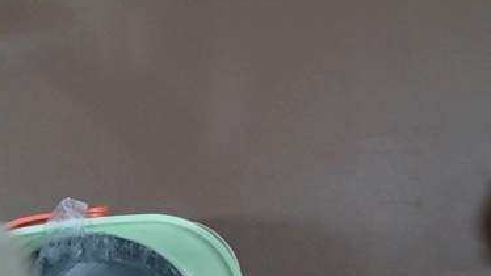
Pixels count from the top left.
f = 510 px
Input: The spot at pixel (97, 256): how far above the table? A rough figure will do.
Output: Its height is 170 millimeters.
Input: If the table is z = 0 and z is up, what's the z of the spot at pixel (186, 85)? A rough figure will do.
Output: Its height is 0 millimeters.
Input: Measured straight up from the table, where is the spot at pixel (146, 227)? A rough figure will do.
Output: It's 170 millimeters up.
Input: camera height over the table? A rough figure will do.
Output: It's 473 millimeters up.
